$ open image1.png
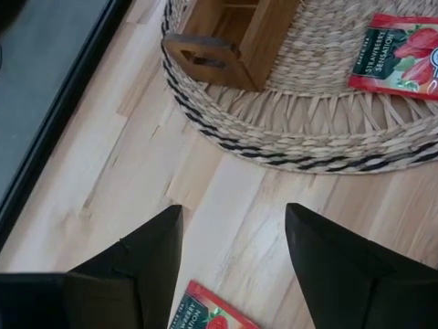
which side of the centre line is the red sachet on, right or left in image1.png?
right
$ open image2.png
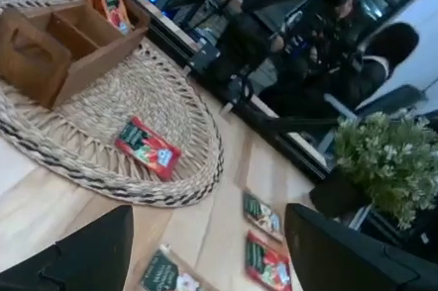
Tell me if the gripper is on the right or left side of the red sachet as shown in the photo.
right
